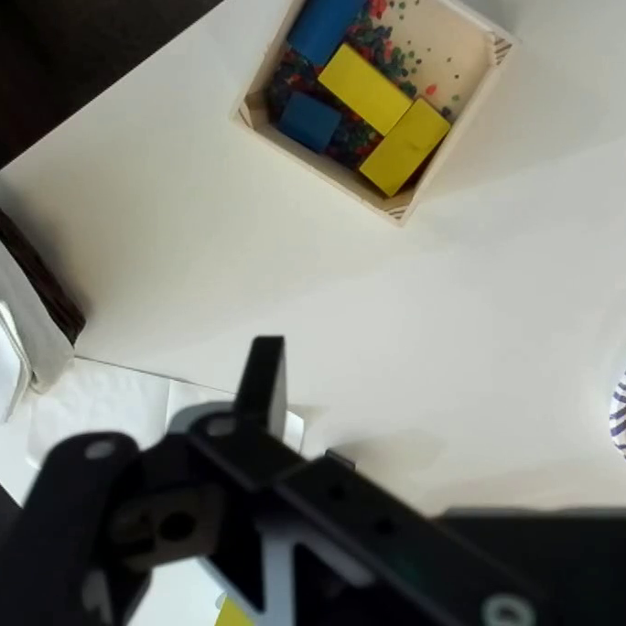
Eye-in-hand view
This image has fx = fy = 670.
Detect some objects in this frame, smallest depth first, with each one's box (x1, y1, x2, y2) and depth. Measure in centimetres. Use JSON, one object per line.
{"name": "yellow block", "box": [318, 44, 412, 135], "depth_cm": 44.4}
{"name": "yellow block", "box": [360, 100, 450, 197], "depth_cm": 45.8}
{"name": "blue block", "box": [277, 92, 341, 153], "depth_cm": 46.1}
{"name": "white paper sheet", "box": [27, 358, 304, 467], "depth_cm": 58.5}

